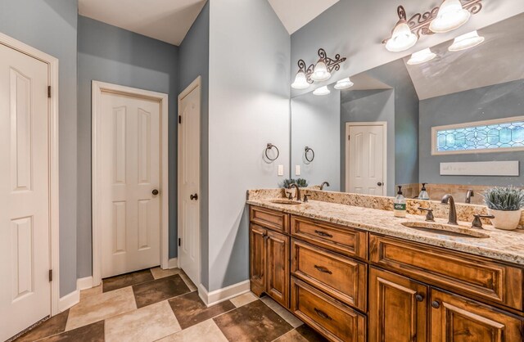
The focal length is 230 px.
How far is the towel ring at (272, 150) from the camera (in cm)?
247.3
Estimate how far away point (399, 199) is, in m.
1.583
